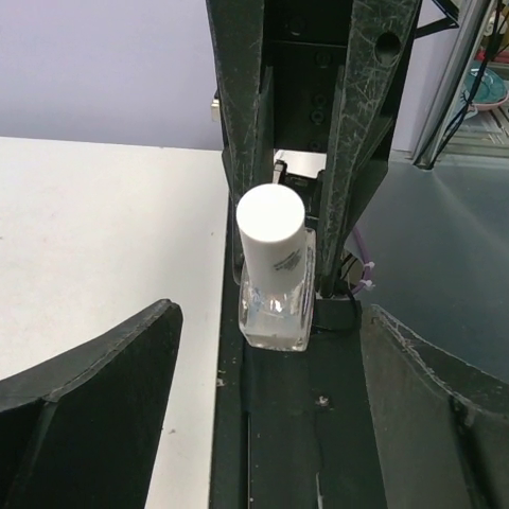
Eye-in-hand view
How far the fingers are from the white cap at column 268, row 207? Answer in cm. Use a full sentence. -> Right now, the white cap at column 268, row 207 is 5.6 cm from the gripper tips.
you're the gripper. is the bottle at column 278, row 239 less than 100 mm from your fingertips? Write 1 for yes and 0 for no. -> 1
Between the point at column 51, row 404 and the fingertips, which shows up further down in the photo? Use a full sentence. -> In the photo, the point at column 51, row 404 appears further down.
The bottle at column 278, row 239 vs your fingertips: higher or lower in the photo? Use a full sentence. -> In the photo, the bottle at column 278, row 239 appears higher than the fingertips.
